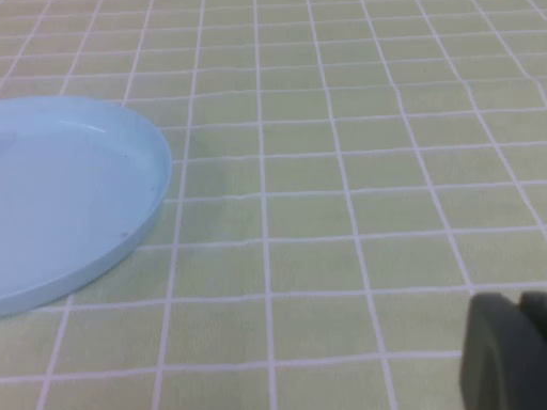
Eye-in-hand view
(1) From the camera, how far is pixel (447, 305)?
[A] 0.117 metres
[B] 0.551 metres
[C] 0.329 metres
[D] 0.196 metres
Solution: [C]
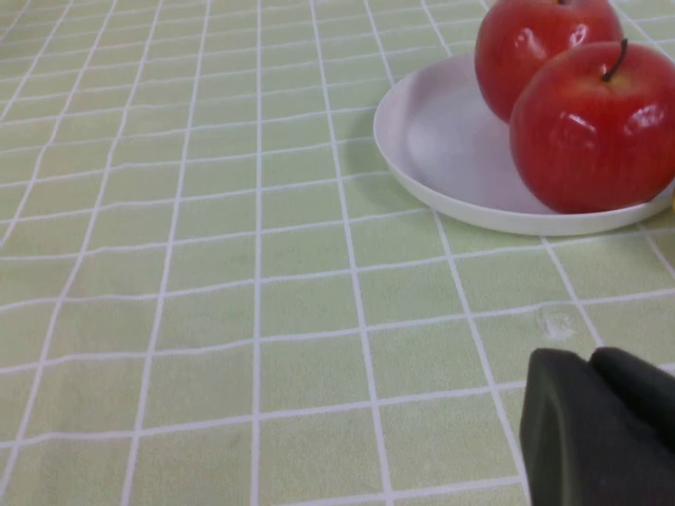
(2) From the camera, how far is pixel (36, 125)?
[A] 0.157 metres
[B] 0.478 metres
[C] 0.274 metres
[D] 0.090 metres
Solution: [B]
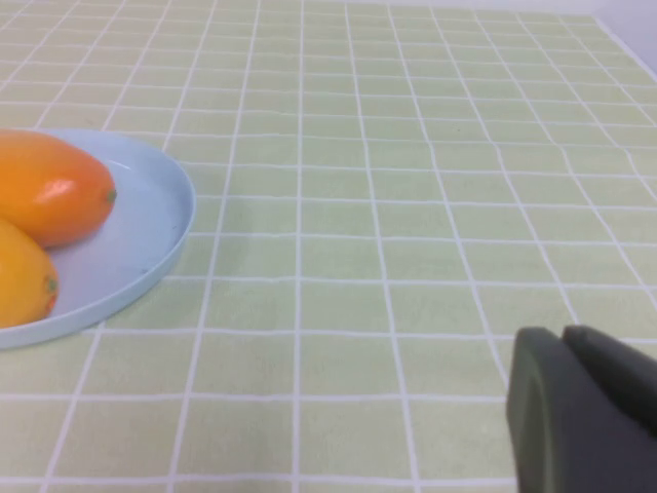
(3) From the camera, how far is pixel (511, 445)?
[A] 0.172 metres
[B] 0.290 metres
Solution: [B]
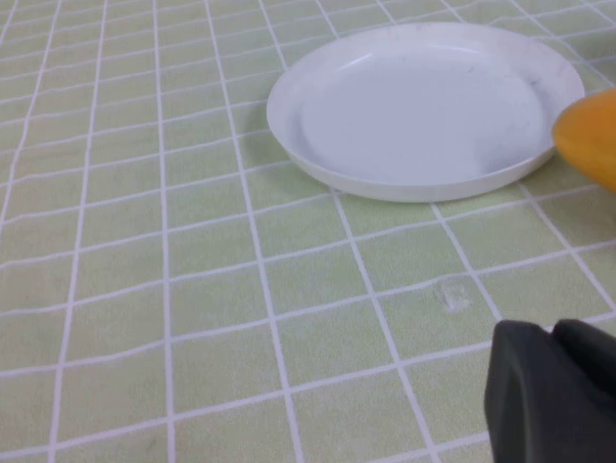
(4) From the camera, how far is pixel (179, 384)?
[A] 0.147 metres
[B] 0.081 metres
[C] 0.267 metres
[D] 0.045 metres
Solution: [C]
